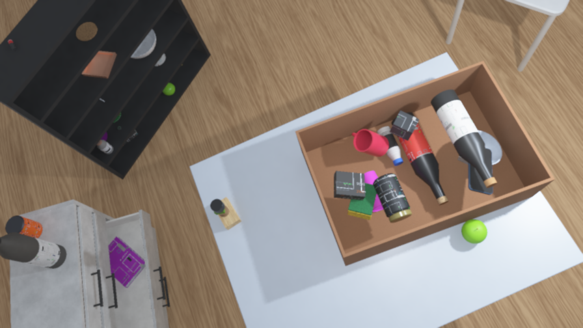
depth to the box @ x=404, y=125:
136 cm
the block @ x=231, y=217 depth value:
145 cm
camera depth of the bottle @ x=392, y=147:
144 cm
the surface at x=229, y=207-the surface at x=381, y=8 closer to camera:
the surface at x=229, y=207
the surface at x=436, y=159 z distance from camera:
145 cm
